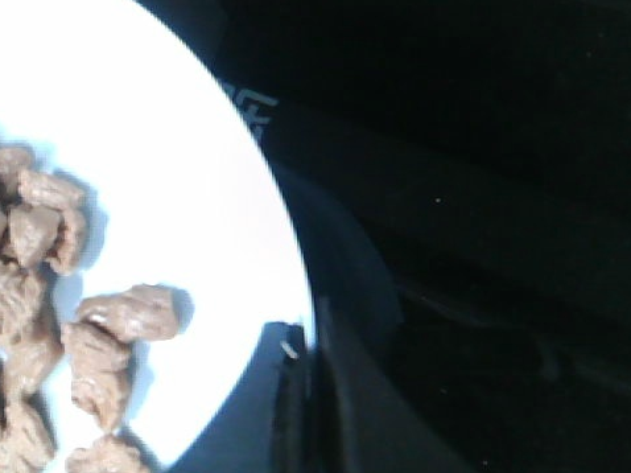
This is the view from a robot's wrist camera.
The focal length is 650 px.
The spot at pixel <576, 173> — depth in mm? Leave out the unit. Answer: 180
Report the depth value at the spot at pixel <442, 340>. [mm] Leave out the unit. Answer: 179
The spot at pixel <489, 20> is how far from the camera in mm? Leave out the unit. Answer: 193
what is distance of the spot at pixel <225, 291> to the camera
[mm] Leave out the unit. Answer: 130
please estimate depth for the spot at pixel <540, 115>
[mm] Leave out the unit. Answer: 185
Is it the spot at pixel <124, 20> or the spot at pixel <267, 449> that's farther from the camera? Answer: spot at pixel <124, 20>
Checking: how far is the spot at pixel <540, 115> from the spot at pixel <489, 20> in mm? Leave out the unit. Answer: 34
